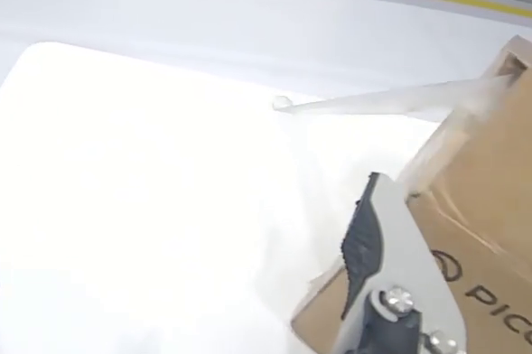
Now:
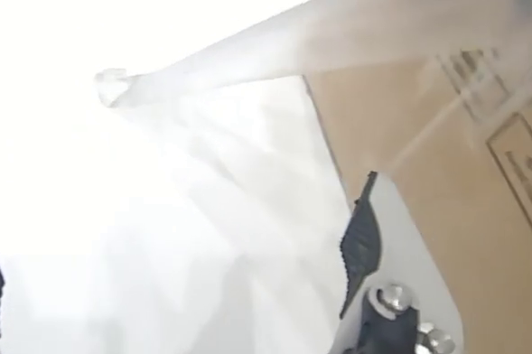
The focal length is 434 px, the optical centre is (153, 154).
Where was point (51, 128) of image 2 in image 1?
[198, 214]
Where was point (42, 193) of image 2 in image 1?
[184, 257]
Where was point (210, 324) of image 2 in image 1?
out of view
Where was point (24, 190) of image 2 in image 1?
[173, 250]
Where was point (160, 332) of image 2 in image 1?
out of view
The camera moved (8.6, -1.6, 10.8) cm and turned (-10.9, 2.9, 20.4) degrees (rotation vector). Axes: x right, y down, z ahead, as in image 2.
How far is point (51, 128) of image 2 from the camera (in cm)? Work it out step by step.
Same point in image 1: (198, 214)
Lens distortion: small
With the camera's turn undone = (198, 214) rotated by (10.9, -2.9, -20.4) degrees = (180, 117)
Disparity in x = 180 - 51 = 129 px
Pixels from centre = 180 - 153 = 27 px
Depth = (focal length × move right - pixels from centre × move ahead) / disparity = (434 × 8.6 - 27 × 10.8) / 129 = (3732.4 - 291.6) / 129 = 3440.8 / 129 = 26.7 cm
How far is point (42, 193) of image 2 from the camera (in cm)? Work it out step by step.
Same point in image 1: (184, 257)
Lens distortion: small
With the camera's turn undone = (184, 257) rotated by (10.9, -2.9, -20.4) degrees = (181, 161)
Disparity in x = 181 - 42 = 139 px
Pixels from centre = 181 - 153 = 28 px
Depth = (focal length × move right - pixels from centre × move ahead) / disparity = (434 × 8.6 - 28 × 10.8) / 139 = (3732.4 - 302.4) / 139 = 3430 / 139 = 24.7 cm
